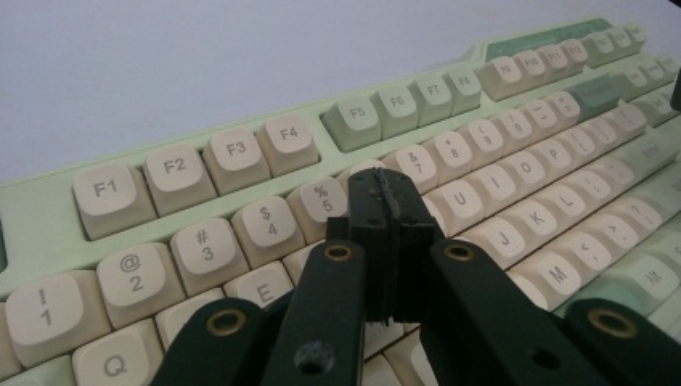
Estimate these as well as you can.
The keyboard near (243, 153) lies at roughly 11.2 centimeters from the camera.
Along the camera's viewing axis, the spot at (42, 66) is 16.6 centimeters out.
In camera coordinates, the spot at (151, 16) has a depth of 20.0 centimeters.
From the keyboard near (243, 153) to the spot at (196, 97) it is 8.2 centimeters.
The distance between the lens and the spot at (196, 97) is 17.3 centimeters.
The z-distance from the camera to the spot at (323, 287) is 6.3 centimeters.
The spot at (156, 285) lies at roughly 8.9 centimeters from the camera.
